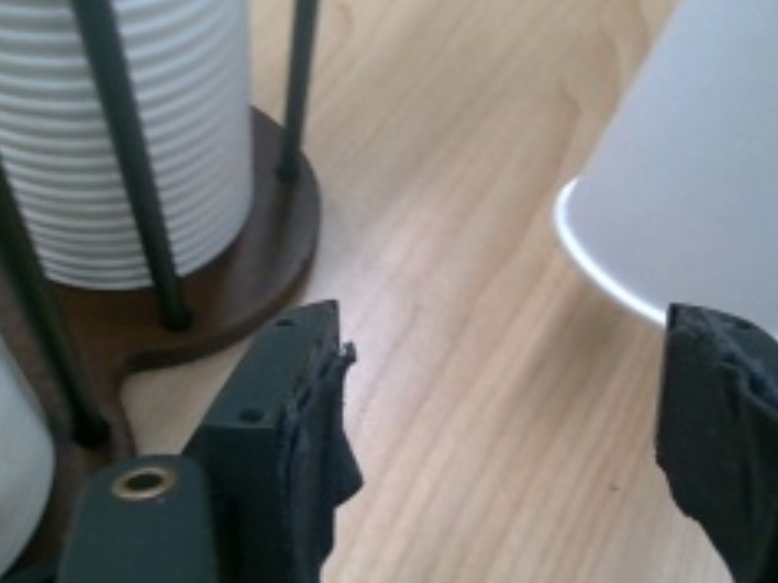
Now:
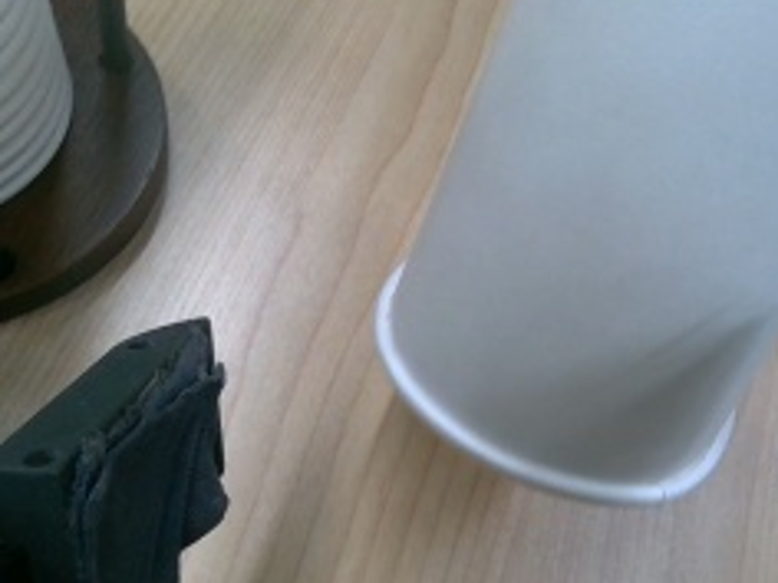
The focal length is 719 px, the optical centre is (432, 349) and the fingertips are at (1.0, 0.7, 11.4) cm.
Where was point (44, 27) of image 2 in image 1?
[243, 141]
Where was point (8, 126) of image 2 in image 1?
[207, 213]
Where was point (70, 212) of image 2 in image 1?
[238, 286]
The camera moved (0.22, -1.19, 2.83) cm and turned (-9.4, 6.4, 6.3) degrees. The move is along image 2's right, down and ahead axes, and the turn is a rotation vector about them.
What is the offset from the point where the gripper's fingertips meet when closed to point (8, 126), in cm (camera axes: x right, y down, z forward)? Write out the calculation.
Match in image 1: (207, 213)
Lens distortion: small
Without the rotation = (207, 213) rotated by (9.4, -6.4, -6.3) degrees = (81, 110)
Parallax in x = 81 - 8 = 73 px
Pixels from centre = 81 - 432 = -351 px
Depth = (focal length * move right - pixels from centre * move ahead) / parallax = (719 * 0.22 - (-351) * 2.83) / 73 = (158.18 - (-993.33)) / 73 = 1151.51 / 73 = 15.8 cm
Right of the camera = (x - centre x) * depth / focal length = (8 - 432) * 15.8 / 719 = -9.3 cm
Down from the camera = (y - centre y) * depth / focal length = (126 - 349) * 15.8 / 719 = -4.9 cm
From the fingertips = (right, down, depth) - fingertips = (-9.3, -4.9, 15.8) - (1.0, 0.7, 11.4) = (-10.3, -5.6, 4.4) cm
Between the fingers? no
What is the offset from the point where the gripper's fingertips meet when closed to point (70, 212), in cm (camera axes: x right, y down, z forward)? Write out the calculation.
Match in image 1: (238, 286)
Lens distortion: small
Without the rotation = (238, 286) rotated by (9.4, -6.4, -6.3) degrees = (129, 188)
Parallax in x = 129 - 70 = 59 px
Pixels from centre = 129 - 432 = -303 px
Depth = (focal length * move right - pixels from centre * move ahead) / parallax = (719 * 0.22 - (-303) * 2.83) / 59 = (158.18 - (-857.49)) / 59 = 1015.67 / 59 = 17.2 cm
Right of the camera = (x - centre x) * depth / focal length = (70 - 432) * 17.2 / 719 = -8.7 cm
Down from the camera = (y - centre y) * depth / focal length = (212 - 349) * 17.2 / 719 = -3.3 cm
From the fingertips = (right, down, depth) - fingertips = (-8.7, -3.3, 17.2) - (1.0, 0.7, 11.4) = (-9.7, -4.0, 5.8) cm
Between the fingers? no
